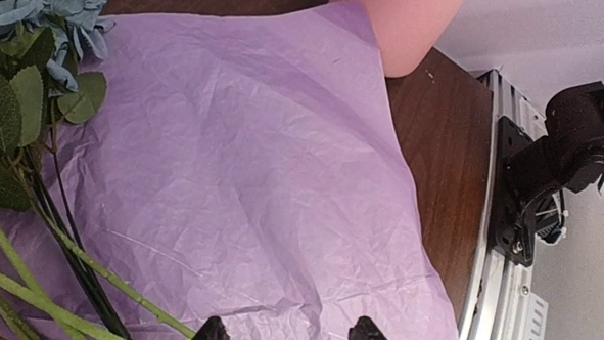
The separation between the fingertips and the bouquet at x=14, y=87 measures 195 mm.
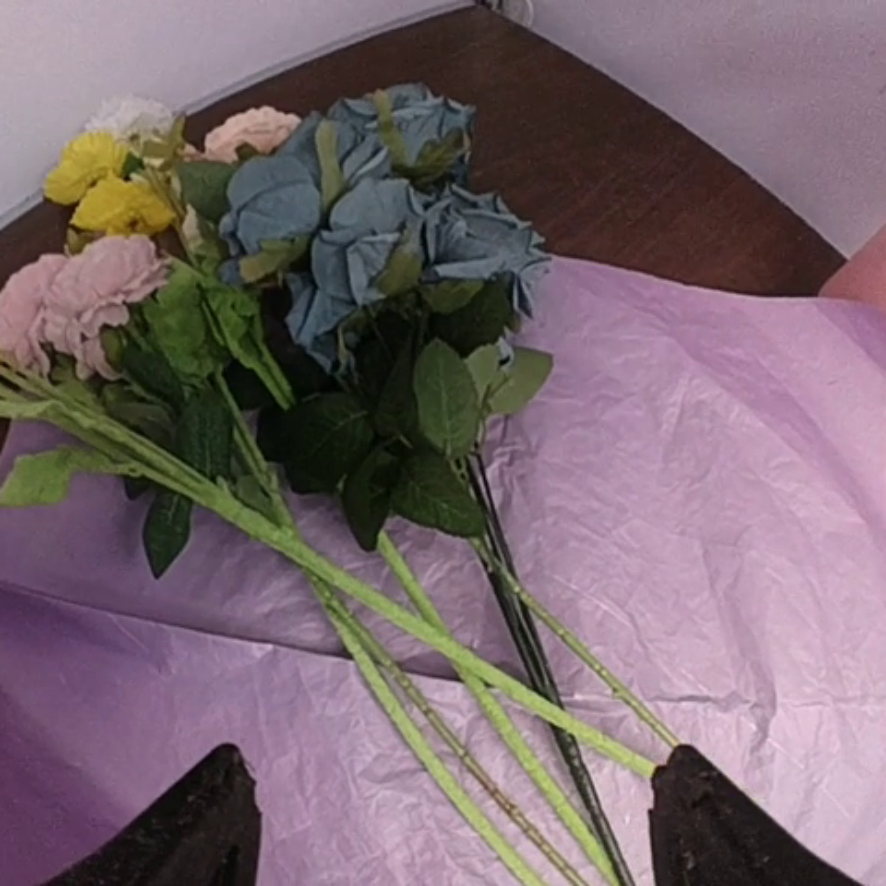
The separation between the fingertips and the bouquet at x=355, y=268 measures 208 mm.
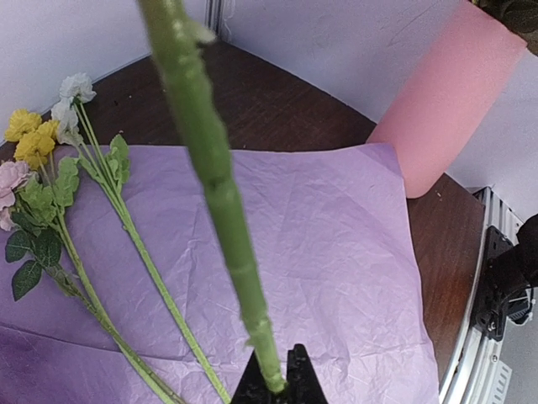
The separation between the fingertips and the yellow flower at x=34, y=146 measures 405 mm.
